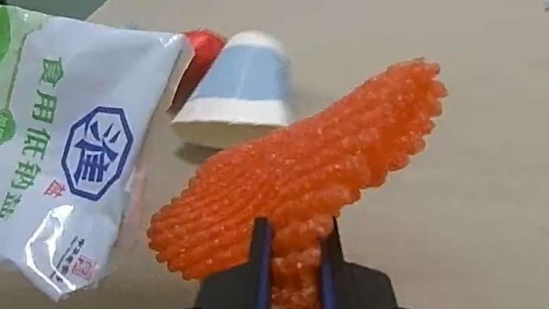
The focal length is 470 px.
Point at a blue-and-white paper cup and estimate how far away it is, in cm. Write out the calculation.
Pixel: (238, 98)
Opposite edges: (211, 149), (282, 48)
Size in the image = √((282 − 211)² + (149 − 48)²) = 123 px
Real size ≈ 8.4 cm
Depth = focal length × real size ÷ size in the image = 470 × 8.4 ÷ 123 = 32.1 cm
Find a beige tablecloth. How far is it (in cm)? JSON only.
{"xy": [446, 230], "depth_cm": 23.5}
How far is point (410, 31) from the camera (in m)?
0.383
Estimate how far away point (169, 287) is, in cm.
24.3
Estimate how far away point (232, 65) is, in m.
0.319
